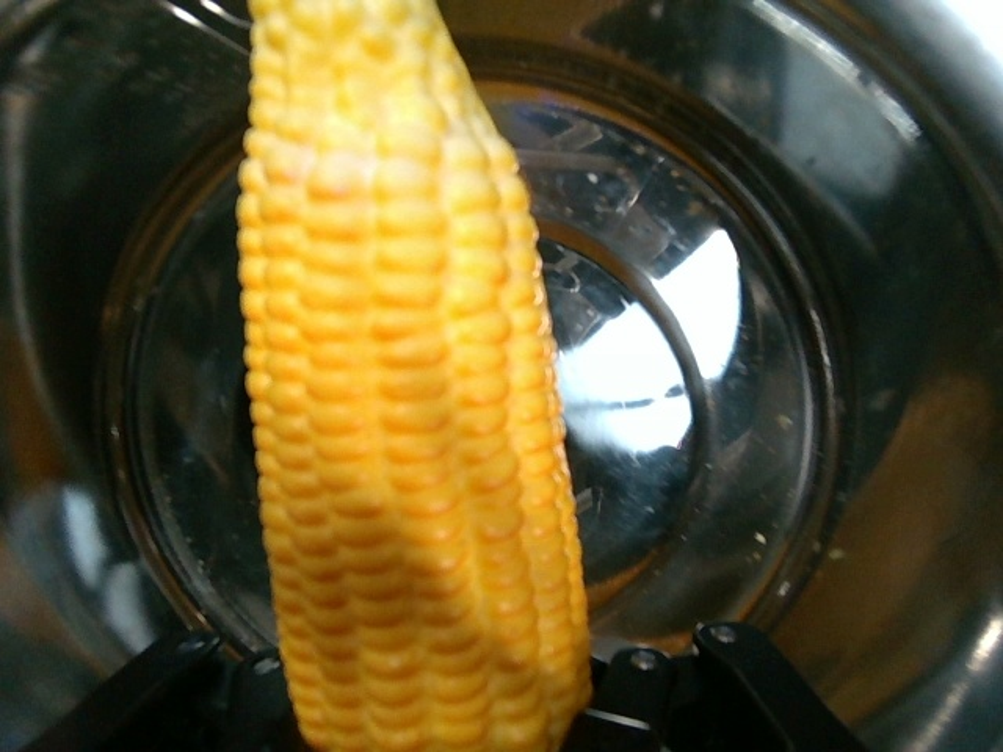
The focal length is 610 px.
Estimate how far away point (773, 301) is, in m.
0.17
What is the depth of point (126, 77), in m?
0.15
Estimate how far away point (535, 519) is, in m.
0.09
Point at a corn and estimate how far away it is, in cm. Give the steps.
Pixel: (416, 484)
Edges: (250, 392), (553, 357)
Apparent size = sqrt((553 - 250)^2 + (392 - 357)^2) = 305 px
True size ≈ 4.5 cm
Depth = focal length * true size / apparent size = 610 * 4.5 / 305 = 9.0 cm
